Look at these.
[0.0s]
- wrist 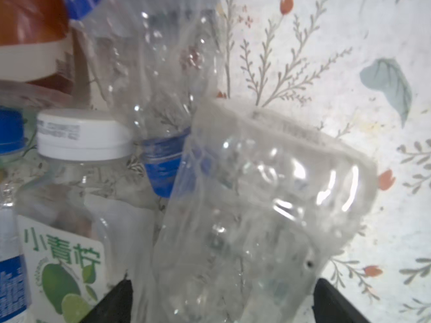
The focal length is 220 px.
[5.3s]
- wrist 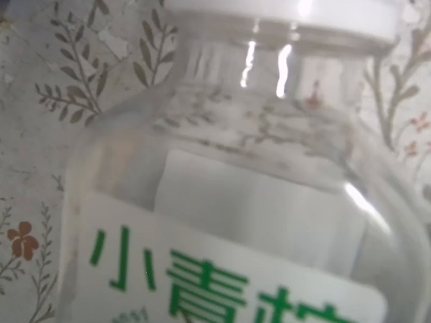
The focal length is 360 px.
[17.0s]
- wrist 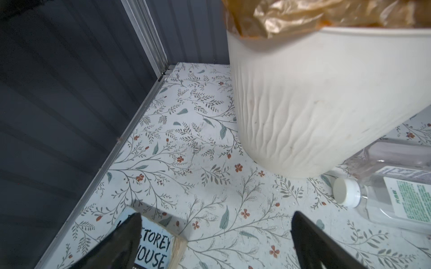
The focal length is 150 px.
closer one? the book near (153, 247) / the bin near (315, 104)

The bin

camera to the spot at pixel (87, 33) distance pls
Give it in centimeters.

33.6 centimetres

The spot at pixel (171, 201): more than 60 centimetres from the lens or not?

No

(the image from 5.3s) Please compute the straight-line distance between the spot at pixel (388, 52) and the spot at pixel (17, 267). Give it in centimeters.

13.6 centimetres

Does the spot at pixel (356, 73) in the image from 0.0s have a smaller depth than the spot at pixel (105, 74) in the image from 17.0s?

Yes

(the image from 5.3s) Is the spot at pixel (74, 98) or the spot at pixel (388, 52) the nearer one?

The spot at pixel (388, 52)

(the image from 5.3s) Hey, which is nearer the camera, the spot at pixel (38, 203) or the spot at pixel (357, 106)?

The spot at pixel (357, 106)

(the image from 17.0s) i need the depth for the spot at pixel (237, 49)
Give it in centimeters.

15.6 centimetres

